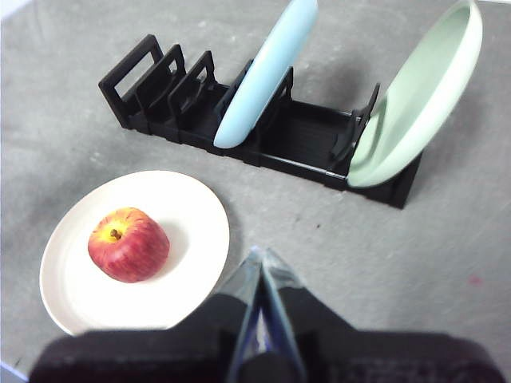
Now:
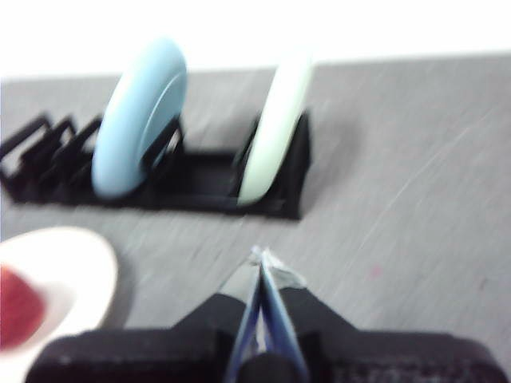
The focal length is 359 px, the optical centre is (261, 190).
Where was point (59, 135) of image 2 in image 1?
[168, 63]
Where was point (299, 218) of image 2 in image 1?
[401, 206]
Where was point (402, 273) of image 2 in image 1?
[501, 289]
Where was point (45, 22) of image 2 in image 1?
out of view
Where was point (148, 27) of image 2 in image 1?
out of view
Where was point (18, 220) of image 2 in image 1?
[127, 147]
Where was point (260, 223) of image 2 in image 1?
[360, 203]
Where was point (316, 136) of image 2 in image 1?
hidden
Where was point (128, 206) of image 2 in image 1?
[231, 155]
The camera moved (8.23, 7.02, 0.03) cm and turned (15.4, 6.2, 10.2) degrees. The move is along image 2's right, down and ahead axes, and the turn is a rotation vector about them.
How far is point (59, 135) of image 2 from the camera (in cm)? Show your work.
In image 1: (168, 63)
Lens distortion: small
With the camera's turn undone = (168, 63) rotated by (-15.4, -6.2, -10.2) degrees = (118, 183)
Shift in x = 118 - 59 = 59 px
Pixels from centre = 118 - 261 = -143 px
Depth = (focal length × move right - pixels from centre × move ahead) / shift = (359 × 8.23 - (-143) × 0.03) / 59 = (2954.57 - (-4.29)) / 59 = 2958.86 / 59 = 50.2 cm
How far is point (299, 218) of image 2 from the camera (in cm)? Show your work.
In image 1: (401, 206)
Lens distortion: small
With the camera's turn undone = (401, 206) rotated by (-15.4, -6.2, -10.2) degrees = (372, 281)
Shift in x = 372 - 299 = 73 px
Pixels from centre = 372 - 261 = 111 px
Depth = (focal length × move right - pixels from centre × move ahead) / shift = (359 × 8.23 - 111 × 0.03) / 73 = (2954.57 - 3.33) / 73 = 2951.24 / 73 = 40.4 cm
